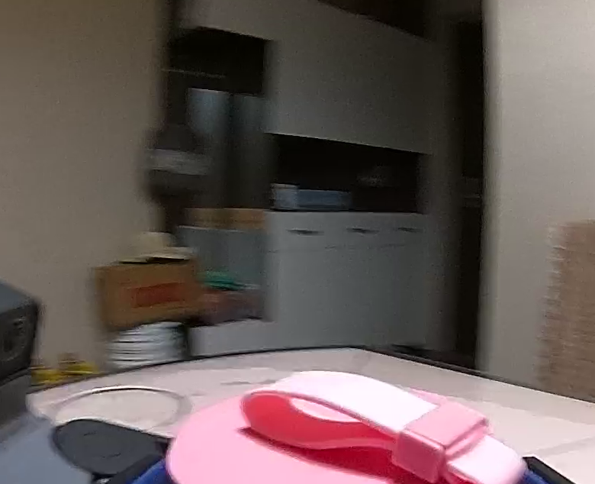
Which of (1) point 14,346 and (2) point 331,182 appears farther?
(2) point 331,182

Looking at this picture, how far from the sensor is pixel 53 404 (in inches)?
21.88

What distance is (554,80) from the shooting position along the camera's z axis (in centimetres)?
131.0

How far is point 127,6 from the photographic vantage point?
2319mm

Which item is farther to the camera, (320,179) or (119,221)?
(320,179)

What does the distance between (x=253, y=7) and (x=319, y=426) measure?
8.099 ft

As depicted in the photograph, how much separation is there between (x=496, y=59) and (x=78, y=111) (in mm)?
1640

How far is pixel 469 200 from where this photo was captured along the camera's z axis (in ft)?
10.349

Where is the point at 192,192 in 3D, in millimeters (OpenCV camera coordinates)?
(-473, -229, 2550)

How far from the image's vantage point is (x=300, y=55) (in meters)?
2.524

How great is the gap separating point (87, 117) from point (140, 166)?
33.2 centimetres

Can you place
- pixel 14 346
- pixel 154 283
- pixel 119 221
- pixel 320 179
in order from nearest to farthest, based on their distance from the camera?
pixel 14 346 < pixel 154 283 < pixel 119 221 < pixel 320 179

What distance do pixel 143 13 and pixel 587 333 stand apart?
221.1cm

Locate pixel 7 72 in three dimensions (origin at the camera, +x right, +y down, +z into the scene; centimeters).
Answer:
(-116.6, -72.0, 201.6)

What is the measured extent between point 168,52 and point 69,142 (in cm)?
62.1

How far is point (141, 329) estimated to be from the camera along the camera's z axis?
211.9 cm

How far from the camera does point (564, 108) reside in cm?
129.5

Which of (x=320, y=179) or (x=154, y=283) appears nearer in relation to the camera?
(x=154, y=283)

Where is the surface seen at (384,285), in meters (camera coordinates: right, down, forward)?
(0.453, 0.223, 2.963)

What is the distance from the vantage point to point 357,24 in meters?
2.727

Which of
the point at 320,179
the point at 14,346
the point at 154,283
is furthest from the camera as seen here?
the point at 320,179

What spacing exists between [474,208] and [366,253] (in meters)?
0.739

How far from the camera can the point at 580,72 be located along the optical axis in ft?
4.105
